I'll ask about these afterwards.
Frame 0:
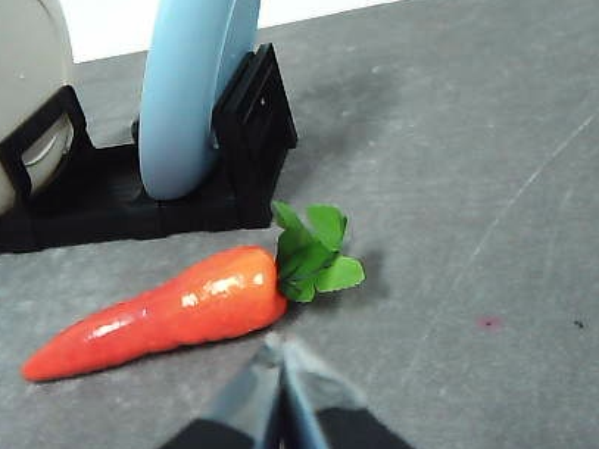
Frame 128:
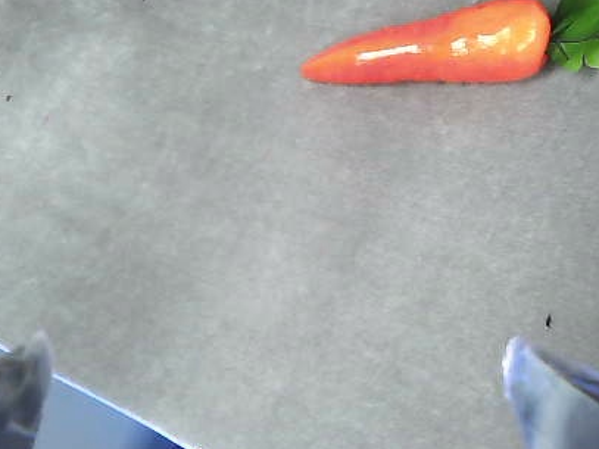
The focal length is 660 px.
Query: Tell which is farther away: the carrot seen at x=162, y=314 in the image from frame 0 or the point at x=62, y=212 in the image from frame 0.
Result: the point at x=62, y=212 in the image from frame 0
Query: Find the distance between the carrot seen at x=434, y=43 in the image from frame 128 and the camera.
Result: 14.2 inches
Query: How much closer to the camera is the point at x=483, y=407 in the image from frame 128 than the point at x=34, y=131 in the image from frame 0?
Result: 5.5 inches
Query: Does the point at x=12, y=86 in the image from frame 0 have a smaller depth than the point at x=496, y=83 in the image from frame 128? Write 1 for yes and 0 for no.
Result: 0
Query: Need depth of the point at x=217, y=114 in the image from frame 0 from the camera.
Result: 14.8 inches
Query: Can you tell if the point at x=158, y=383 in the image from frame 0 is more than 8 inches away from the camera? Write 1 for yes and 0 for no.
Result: 1
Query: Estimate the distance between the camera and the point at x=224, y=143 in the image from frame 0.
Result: 15.3 inches
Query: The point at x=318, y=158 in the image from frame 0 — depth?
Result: 18.8 inches
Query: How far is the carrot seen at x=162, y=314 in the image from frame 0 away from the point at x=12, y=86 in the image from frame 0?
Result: 8.4 inches
